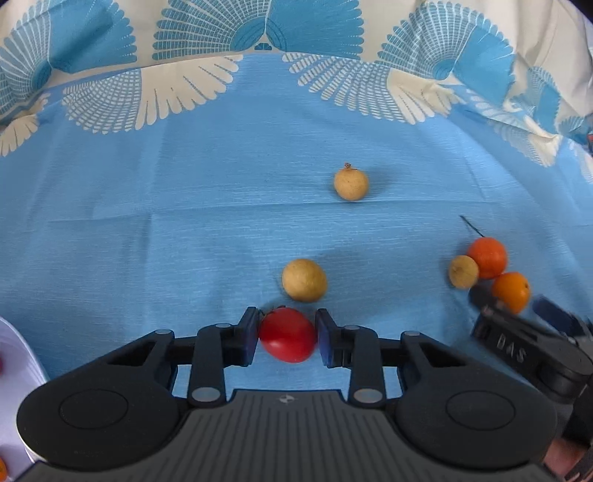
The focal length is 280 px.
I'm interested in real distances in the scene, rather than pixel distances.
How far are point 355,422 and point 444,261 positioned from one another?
184 millimetres

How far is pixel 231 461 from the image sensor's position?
0.04 m

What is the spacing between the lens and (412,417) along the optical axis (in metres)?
0.05

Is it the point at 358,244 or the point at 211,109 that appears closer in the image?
the point at 358,244

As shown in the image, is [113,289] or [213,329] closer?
[213,329]

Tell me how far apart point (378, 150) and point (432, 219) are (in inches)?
3.25

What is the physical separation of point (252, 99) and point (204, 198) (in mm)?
132

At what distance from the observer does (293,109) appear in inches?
10.02

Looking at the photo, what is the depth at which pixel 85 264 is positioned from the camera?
16.7 cm

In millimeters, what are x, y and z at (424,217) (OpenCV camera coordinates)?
(114, -26, 212)

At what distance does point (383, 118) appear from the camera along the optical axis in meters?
0.27

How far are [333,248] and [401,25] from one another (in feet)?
1.11

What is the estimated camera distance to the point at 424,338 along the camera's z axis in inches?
3.49

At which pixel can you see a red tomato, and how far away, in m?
[287,339], 0.134 m

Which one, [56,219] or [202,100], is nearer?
[56,219]

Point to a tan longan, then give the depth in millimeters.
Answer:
[304, 280], 161 millimeters

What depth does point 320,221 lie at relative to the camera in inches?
7.89

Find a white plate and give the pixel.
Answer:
(22, 356)

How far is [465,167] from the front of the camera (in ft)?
0.81

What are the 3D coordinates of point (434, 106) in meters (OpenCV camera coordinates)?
(0.189, -0.183, 0.287)
